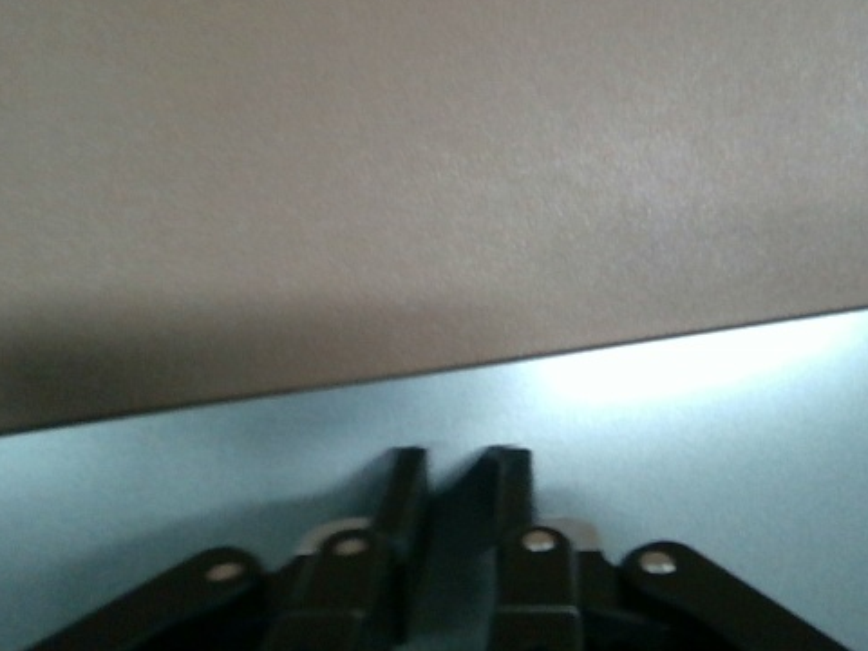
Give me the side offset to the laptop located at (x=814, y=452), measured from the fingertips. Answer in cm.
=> right: 9.0 cm
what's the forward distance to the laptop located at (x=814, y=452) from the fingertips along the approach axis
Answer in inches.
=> 0.7 in
